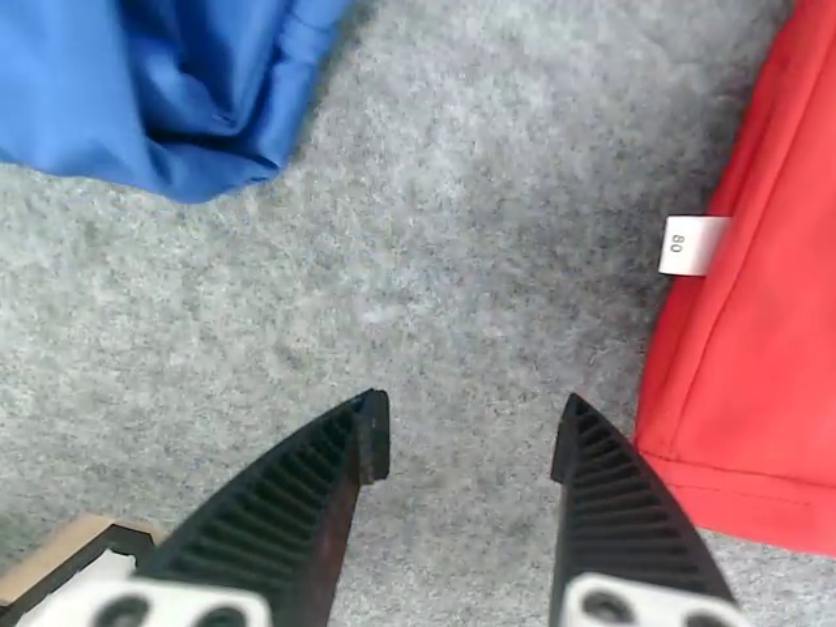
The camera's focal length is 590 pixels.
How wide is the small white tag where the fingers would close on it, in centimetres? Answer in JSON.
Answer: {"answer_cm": 1.3}
